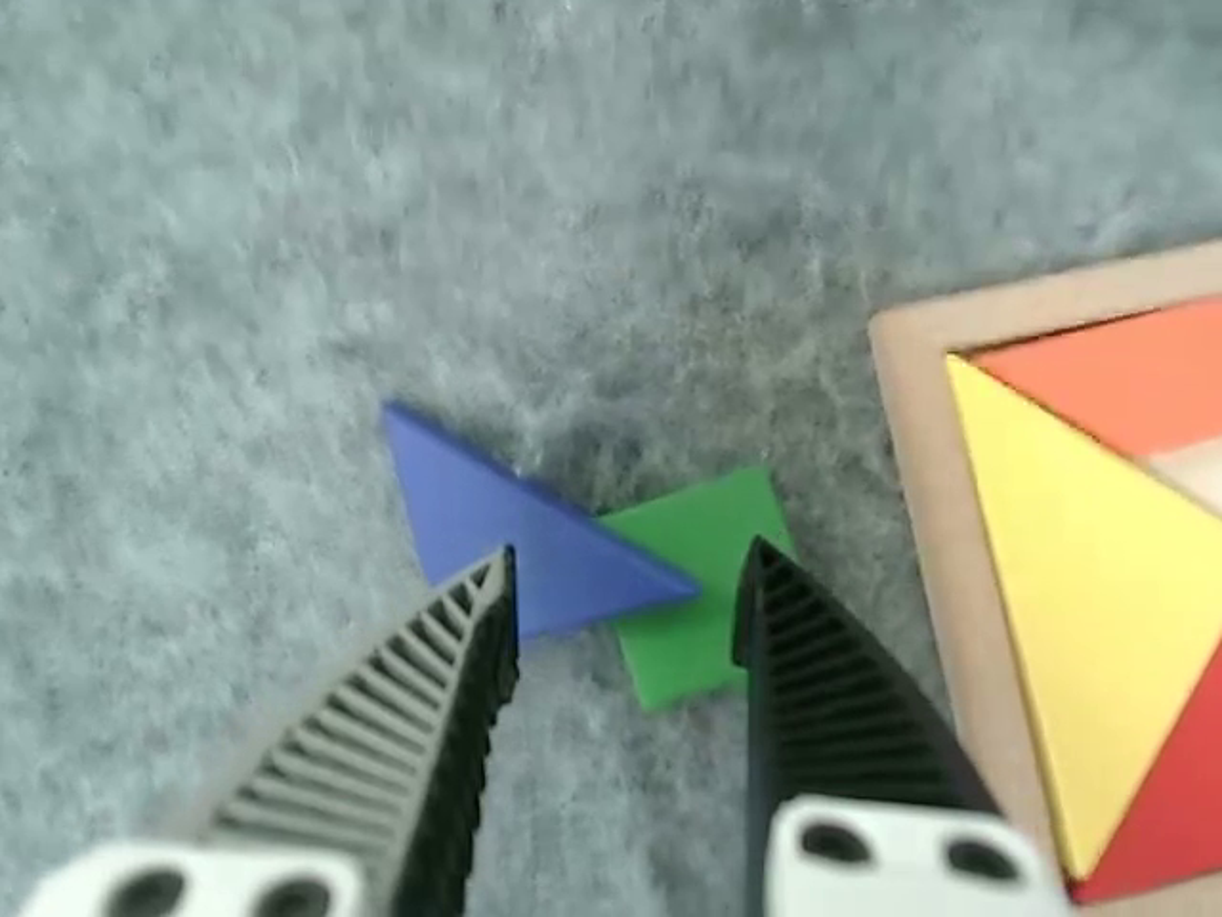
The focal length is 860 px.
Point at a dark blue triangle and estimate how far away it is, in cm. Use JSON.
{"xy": [583, 577], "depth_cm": 14.8}
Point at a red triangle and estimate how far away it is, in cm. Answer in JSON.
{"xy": [1169, 835], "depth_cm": 15.5}
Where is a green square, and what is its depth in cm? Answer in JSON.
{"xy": [701, 526], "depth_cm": 15.7}
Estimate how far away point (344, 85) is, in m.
0.174
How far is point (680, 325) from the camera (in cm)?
17.0
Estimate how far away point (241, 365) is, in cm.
17.0
